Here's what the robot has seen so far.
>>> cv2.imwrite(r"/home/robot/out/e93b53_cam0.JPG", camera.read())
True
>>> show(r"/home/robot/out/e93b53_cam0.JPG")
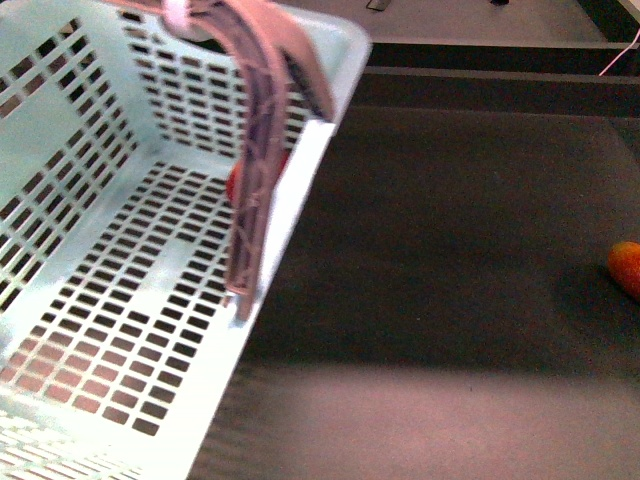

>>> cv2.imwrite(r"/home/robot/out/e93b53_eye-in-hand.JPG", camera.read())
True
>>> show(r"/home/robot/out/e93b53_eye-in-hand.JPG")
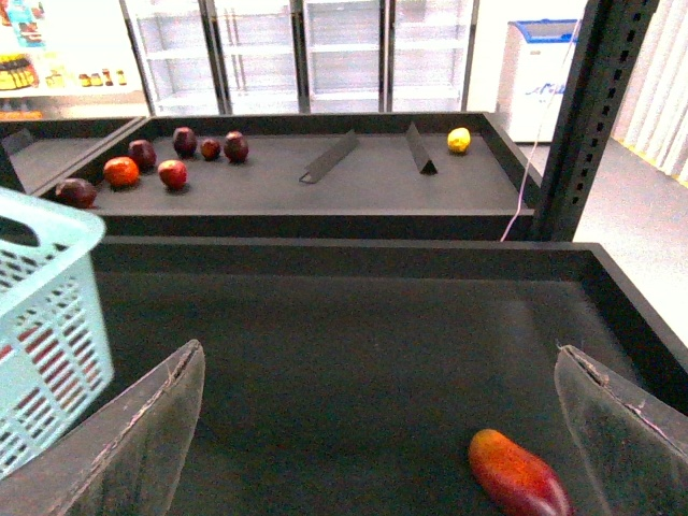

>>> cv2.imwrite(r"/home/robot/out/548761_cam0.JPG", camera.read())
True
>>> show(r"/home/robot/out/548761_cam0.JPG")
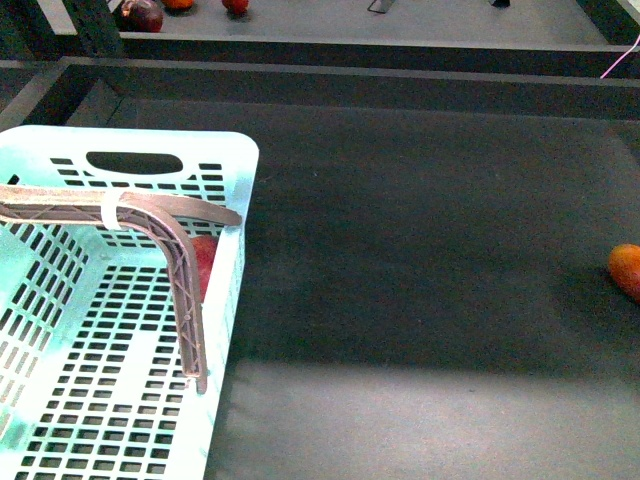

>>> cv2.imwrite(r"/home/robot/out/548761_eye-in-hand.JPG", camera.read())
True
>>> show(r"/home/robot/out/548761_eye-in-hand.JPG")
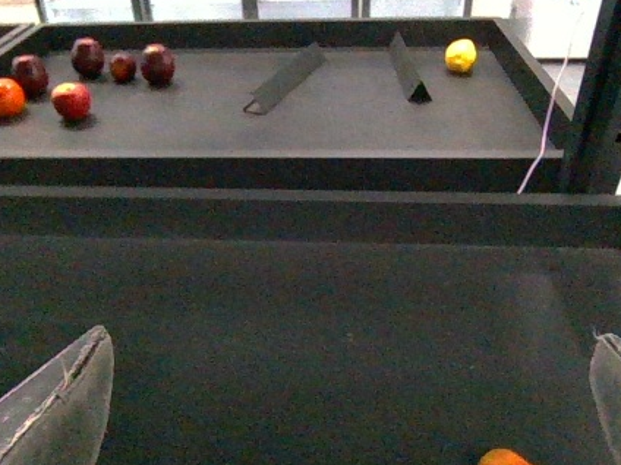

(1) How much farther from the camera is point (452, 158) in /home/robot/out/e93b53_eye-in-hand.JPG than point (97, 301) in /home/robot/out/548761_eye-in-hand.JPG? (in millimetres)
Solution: 584 mm
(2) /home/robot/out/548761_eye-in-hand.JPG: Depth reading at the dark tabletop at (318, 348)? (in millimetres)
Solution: 648 mm
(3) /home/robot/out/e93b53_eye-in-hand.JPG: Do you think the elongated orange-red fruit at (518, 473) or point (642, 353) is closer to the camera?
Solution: the elongated orange-red fruit at (518, 473)
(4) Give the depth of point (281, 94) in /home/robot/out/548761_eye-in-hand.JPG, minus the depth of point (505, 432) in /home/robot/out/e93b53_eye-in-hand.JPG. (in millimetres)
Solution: 720 mm
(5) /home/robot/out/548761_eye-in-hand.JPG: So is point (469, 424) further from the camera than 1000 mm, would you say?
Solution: no
